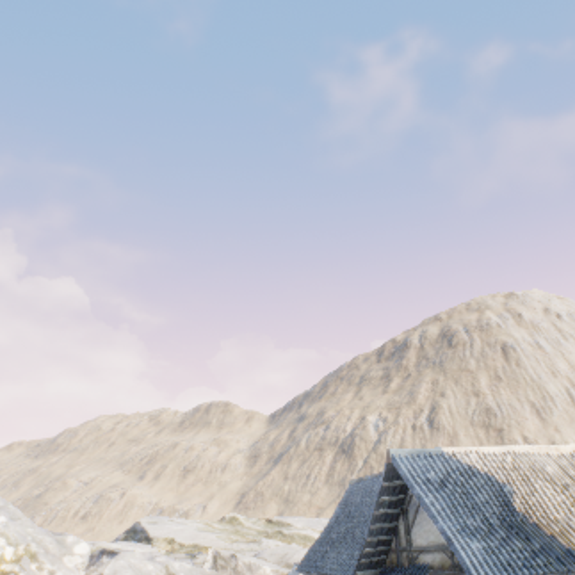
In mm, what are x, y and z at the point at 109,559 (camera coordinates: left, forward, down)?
(7290, 23043, 11401)

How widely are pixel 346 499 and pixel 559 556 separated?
986 cm

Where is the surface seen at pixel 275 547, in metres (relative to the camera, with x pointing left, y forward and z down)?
(0.64, 29.03, 14.10)

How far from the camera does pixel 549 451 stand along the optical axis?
15.0 meters

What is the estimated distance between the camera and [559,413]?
7351 centimetres

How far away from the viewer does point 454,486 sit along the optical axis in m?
12.5

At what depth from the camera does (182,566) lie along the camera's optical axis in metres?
24.1

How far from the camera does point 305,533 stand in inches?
1338

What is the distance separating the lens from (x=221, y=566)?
25.5 meters

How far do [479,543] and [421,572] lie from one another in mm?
2277

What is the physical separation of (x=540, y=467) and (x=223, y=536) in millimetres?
24088

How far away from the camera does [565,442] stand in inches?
2635

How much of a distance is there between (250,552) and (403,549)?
20291 mm

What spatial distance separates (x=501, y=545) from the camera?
11.0m

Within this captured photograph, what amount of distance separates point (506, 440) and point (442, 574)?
215ft

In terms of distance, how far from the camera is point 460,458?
44.8ft

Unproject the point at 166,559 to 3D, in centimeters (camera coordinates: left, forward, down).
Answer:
(525, 2411, 1206)
